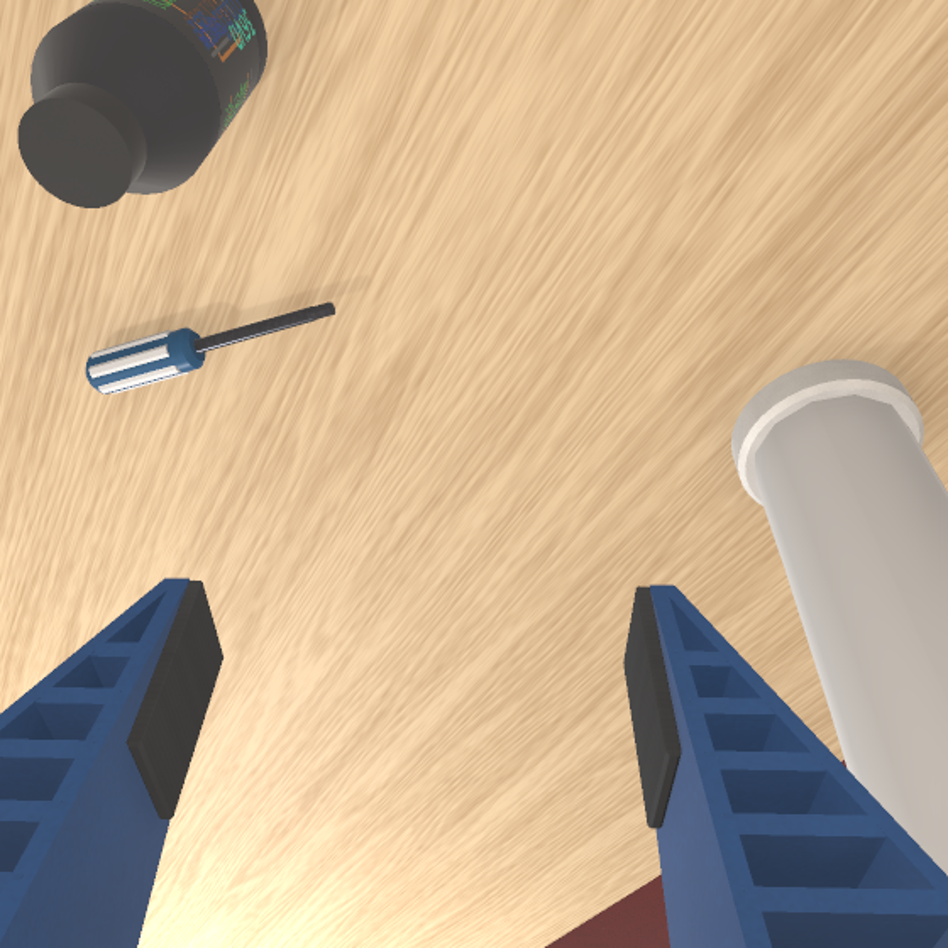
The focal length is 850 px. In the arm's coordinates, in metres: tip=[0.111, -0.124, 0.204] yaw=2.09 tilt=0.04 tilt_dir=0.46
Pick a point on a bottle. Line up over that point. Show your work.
Bottle: at (137, 93)
Where the gripper would land: (468, 88)
Gap right in the image ≈ -0.090 m
Gap up in the image ≈ 0.028 m
Image right, in the arm's axes = (cos(yaw), sin(yaw)) = (cos(2.09), sin(2.09)) = (-0.496, 0.868)
Image up, in the arm's axes = (-sin(yaw), cos(yaw)) = (-0.868, -0.496)
Move = gap right × image right + gap up × image up = -0.090 × (-0.496, 0.868) + 0.028 × (-0.868, -0.496) = (0.020, -0.092) m
Target = tip + move = (0.111, -0.124) + (0.020, -0.092) = (0.131, -0.216) m
Length of the move = √(0.020² + (-0.092)²) = 0.094 m
Lined up before moving (within 0.02 m)? 0.094 ≥ 0.02, so no
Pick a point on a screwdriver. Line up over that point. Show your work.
Screwdriver: at (178, 351)
Where the gripper would land: (468, 88)
Gap right in the image ≈ -0.135 m
Gap up in the image ≈ -0.111 m
Image right, in the arm's axes = (cos(yaw), sin(yaw)) = (cos(2.09), sin(2.09)) = (-0.496, 0.868)
Image up, in the arm's axes = (-sin(yaw), cos(yaw)) = (-0.868, -0.496)
Move = gap right × image right + gap up × image up = -0.135 × (-0.496, 0.868) + (-0.111) × (-0.868, -0.496) = (0.163, -0.062) m
Target = tip + move = (0.111, -0.124) + (0.163, -0.062) = (0.274, -0.186) m
Length of the move = √(0.163² + (-0.062)²) = 0.174 m
Lined up before moving (within 0.02 m)? 0.174 ≥ 0.02, so no
